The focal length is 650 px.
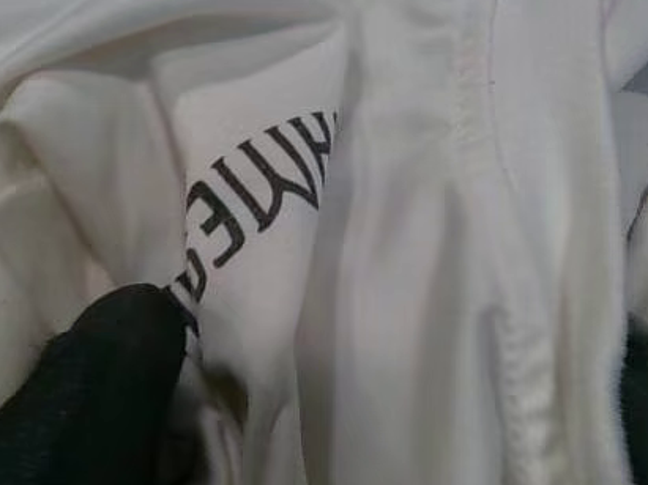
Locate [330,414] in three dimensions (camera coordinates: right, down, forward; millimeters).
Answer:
(1, 24, 88)

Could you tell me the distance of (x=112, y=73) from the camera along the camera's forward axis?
10.4 cm

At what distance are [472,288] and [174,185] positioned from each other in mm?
52

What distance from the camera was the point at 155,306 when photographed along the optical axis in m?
0.082

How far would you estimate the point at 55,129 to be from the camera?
0.095 metres

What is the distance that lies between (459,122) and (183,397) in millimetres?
65

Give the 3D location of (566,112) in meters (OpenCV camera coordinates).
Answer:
(0.040, -0.022, 0.109)

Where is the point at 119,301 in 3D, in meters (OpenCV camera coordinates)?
(-0.026, 0.008, 0.080)

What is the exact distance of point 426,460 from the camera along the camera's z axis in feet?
0.266

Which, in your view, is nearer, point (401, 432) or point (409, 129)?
point (401, 432)

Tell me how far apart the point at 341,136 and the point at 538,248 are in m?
0.035

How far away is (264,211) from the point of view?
0.093 m

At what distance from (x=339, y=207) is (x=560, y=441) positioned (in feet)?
0.143

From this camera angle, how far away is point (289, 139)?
0.098m

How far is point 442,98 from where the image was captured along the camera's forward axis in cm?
11.5

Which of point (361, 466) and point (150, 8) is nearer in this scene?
point (361, 466)

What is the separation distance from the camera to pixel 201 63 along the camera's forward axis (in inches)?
4.23

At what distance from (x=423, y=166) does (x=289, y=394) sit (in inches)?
1.73

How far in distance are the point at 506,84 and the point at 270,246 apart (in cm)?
5.5

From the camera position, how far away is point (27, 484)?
0.065m
